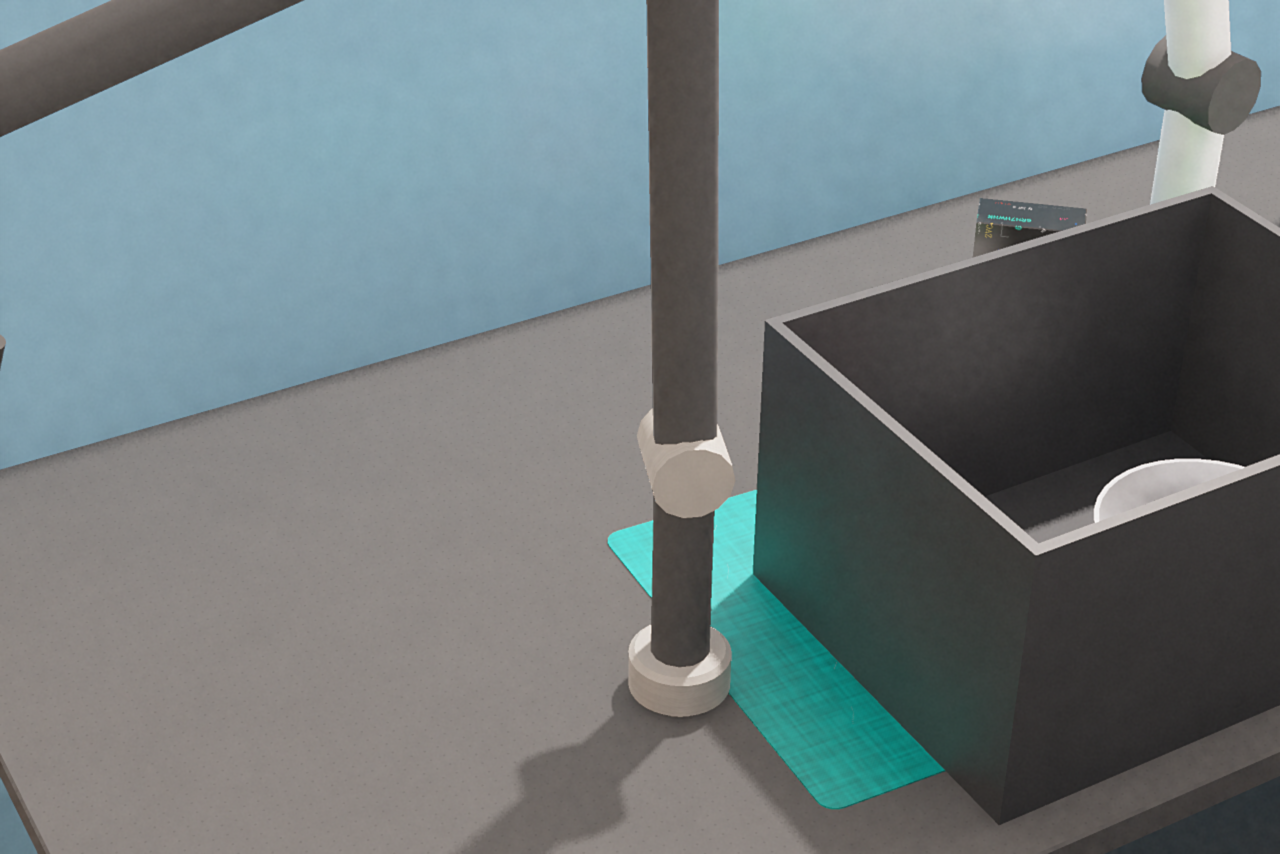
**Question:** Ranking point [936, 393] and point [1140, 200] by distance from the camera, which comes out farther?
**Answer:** point [1140, 200]

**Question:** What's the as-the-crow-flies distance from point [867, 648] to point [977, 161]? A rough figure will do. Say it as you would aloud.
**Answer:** seventy-four centimetres

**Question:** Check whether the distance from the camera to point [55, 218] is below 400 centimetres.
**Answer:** yes

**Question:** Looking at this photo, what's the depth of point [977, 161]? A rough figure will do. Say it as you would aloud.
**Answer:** two hundred seventeen centimetres

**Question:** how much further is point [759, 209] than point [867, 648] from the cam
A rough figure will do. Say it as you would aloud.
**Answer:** forty-nine centimetres

